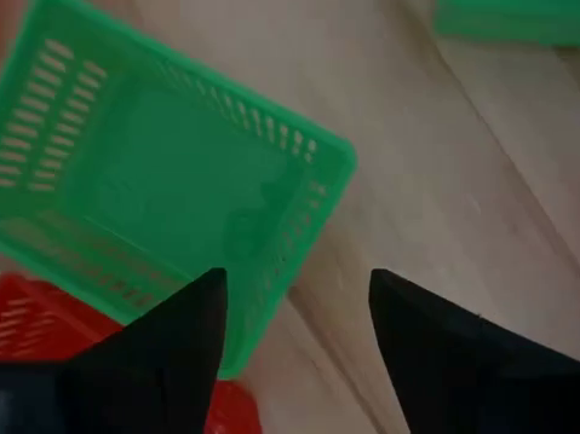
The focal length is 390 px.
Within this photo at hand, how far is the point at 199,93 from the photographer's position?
18.5cm

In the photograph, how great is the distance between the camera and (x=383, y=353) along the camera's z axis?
99 millimetres

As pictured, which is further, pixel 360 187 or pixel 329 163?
pixel 360 187

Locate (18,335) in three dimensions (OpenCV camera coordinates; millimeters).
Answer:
(-138, 60, 191)

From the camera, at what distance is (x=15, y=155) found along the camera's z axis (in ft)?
0.593

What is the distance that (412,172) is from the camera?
0.212 meters

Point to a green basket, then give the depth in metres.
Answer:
(147, 181), 0.218 metres

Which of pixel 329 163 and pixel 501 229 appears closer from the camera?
pixel 329 163

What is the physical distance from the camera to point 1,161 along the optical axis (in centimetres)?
17.6

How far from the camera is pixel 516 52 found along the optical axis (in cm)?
20.6

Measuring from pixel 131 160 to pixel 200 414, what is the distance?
0.174 metres

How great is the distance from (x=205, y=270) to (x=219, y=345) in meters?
0.131

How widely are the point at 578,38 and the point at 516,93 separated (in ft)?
0.119

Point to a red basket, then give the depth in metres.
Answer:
(26,320), 0.189 metres

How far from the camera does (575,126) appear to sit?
0.207 m

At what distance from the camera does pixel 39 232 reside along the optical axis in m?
0.193

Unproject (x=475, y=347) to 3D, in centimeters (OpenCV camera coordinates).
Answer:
(3.1, 2.2, 6.6)

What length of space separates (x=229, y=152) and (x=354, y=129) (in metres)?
0.069
